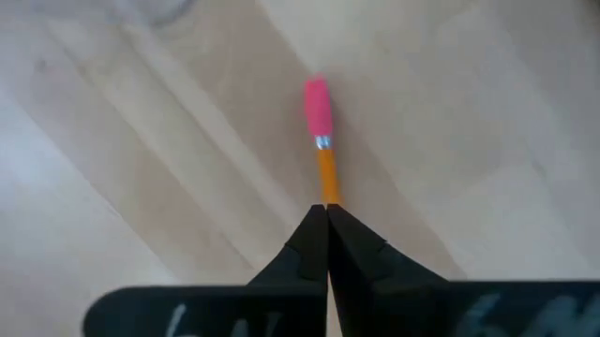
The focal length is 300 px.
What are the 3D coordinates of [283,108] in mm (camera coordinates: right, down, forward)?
(-7, -29, 149)

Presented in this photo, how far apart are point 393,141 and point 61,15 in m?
0.184

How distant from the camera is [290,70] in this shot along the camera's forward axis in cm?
14.4

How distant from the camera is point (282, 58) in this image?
14.3cm

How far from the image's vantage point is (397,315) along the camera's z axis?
0.048 m

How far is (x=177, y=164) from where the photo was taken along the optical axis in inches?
6.70

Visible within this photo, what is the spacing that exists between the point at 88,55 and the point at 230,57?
0.082m

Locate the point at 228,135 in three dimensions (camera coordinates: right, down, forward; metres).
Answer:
(-0.037, -0.016, 0.159)

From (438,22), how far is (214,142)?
0.119 meters

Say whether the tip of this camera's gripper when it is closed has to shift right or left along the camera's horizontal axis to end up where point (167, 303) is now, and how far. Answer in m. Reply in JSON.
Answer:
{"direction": "left", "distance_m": 0.026}

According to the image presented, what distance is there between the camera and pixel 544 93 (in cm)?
12.5

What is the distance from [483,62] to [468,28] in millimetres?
15

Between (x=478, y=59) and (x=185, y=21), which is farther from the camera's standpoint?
(x=185, y=21)

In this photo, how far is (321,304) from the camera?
3.5 cm

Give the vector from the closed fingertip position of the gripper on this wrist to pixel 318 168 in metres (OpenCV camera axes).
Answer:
(-0.001, -0.018, 0.045)

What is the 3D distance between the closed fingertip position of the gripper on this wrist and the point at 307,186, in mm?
50

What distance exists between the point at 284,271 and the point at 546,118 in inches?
5.21

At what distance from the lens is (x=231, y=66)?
5.86 inches

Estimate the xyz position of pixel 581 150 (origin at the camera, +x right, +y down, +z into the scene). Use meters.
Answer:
(0.120, -0.007, 0.128)

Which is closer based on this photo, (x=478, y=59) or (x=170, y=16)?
(x=478, y=59)

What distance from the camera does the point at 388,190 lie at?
0.491 feet

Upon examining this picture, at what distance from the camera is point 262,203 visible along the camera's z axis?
0.544 ft

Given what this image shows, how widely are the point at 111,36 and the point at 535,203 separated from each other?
22.3 centimetres

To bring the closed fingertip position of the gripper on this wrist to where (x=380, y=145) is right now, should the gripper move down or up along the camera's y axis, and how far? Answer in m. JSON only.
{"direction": "up", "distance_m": 0.029}
